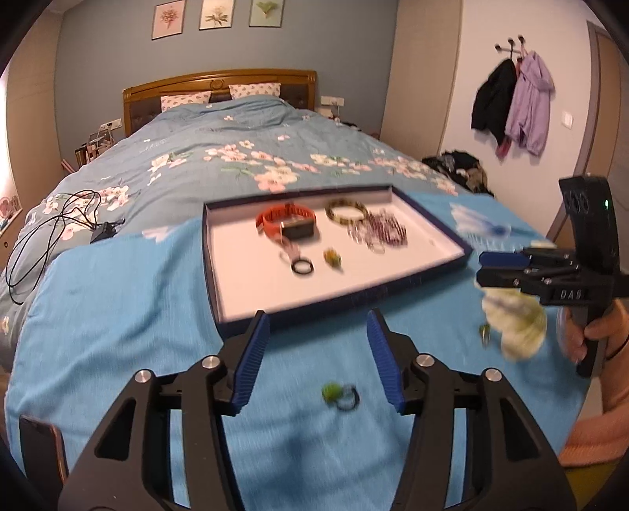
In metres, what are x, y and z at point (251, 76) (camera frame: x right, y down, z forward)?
(-0.574, -1.531, 1.634)

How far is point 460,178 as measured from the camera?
4.664 feet

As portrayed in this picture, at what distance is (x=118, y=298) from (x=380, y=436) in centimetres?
26.4

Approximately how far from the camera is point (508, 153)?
1.189 metres

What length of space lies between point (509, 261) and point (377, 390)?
0.616 ft

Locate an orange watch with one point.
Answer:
(285, 222)

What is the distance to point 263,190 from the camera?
1.662 feet

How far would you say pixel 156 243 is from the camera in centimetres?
25.2

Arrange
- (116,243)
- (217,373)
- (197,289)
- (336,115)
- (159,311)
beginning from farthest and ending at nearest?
(336,115) > (116,243) > (197,289) > (159,311) > (217,373)

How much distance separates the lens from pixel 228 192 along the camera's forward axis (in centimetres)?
47.9

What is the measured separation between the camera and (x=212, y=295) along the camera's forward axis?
0.174 m

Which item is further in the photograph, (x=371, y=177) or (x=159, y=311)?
(x=371, y=177)

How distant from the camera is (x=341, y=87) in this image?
2026 mm

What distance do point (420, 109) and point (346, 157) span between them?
159.1 cm

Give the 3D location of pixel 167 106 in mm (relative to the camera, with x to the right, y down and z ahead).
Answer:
(-1219, -1196, 1415)

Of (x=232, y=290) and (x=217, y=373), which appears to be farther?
(x=232, y=290)

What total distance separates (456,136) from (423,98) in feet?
1.768

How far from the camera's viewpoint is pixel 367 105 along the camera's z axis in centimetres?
224.3

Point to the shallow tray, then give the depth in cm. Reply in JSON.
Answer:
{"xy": [220, 275], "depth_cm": 22.9}
